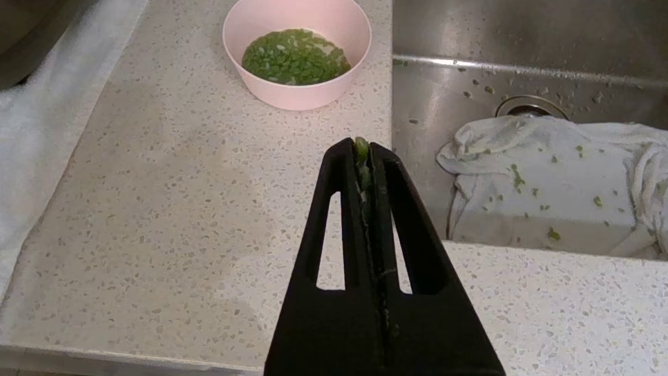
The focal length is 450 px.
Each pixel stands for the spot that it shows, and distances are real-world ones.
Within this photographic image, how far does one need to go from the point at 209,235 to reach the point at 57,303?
0.340 ft

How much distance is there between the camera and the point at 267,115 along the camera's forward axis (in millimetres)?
358

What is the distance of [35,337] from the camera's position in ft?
0.886

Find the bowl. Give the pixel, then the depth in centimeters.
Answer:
(296, 57), 38.0 centimeters

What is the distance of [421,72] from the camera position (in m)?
0.646

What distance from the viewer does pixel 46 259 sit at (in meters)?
0.293

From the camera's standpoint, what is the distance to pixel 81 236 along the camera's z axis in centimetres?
30.2

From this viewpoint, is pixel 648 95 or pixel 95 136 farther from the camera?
pixel 648 95

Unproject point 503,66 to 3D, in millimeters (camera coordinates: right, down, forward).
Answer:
(245, -176, 644)

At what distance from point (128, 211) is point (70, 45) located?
0.550ft

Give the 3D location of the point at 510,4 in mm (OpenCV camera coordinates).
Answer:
(228, -237, 571)

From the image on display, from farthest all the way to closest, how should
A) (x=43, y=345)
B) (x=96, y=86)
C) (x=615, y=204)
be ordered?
(x=615, y=204) > (x=96, y=86) > (x=43, y=345)

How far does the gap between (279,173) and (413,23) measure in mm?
381

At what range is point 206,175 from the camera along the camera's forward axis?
33.0 cm

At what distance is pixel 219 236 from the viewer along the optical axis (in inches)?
12.12

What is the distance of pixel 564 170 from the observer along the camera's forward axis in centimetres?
56.5

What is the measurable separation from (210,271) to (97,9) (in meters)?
0.269

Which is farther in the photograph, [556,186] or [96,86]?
[556,186]
